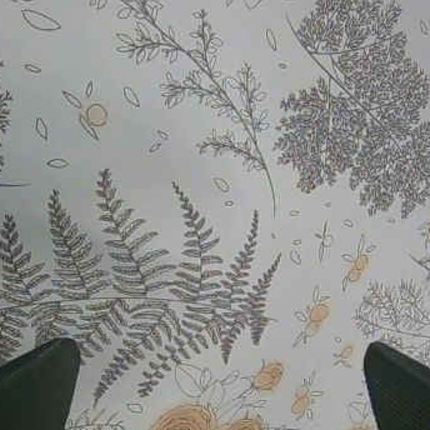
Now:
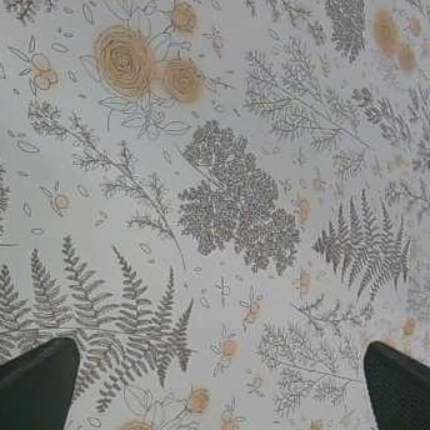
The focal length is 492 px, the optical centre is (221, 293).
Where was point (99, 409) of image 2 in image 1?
[141, 393]
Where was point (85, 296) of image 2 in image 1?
[129, 256]
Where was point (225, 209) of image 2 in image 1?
[347, 124]
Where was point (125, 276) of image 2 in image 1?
[189, 226]
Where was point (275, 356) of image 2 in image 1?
[375, 321]
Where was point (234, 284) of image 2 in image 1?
[340, 232]
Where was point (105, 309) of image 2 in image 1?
[157, 271]
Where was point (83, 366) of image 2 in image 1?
[122, 345]
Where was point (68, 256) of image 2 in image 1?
[105, 200]
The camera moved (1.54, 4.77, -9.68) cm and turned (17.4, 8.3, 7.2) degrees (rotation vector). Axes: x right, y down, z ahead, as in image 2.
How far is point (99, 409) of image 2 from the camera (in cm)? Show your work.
In image 1: (141, 393)
Lens distortion: small
With the camera's turn undone = (141, 393) rotated by (-17.4, -8.3, -7.2) degrees = (76, 588)
Shift in y = 588 - 409 = 179 px
Pixels from centre = 588 - 293 = 295 px
Depth = (focal length × move down - pixels from centre × move ahead) / shift = (492 × 4.77 - 295 × (-9.68)) / 179 = (2346.84 - (-2855.6)) / 179 = 5202.44 / 179 = 29.1 cm
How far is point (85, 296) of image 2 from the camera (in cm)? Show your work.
In image 1: (129, 256)
Lens distortion: small
With the camera's turn undone = (129, 256) rotated by (-17.4, -8.3, -7.2) degrees = (54, 427)
Shift in y = 427 - 296 = 131 px
Pixels from centre = 427 - 293 = 134 px
Depth = (focal length × move down - pixels from centre × move ahead) / shift = (492 × 4.77 - 134 × (-9.68)) / 131 = (2346.84 - (-1297.12)) / 131 = 3643.96 / 131 = 27.8 cm
